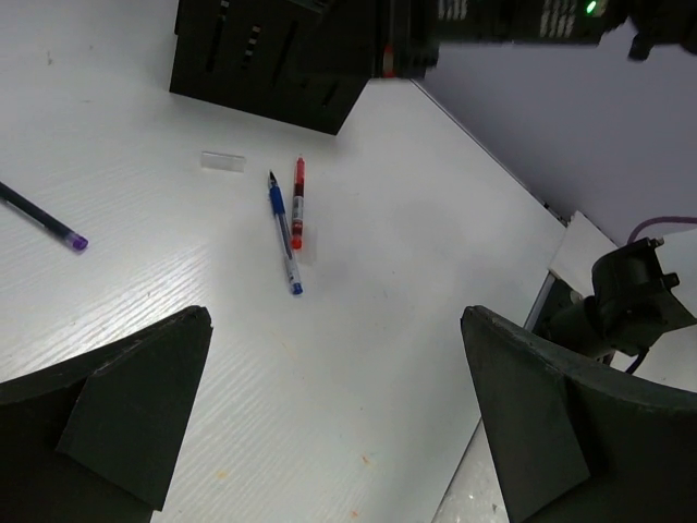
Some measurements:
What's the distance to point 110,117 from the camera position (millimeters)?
I'd say 371 mm.

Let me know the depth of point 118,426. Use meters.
I'd say 0.09 m.

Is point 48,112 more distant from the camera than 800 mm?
no

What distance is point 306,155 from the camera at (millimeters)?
It's roughly 463 mm from the lens.

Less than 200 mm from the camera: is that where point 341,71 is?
no

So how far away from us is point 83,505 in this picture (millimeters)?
Its depth is about 83 mm.

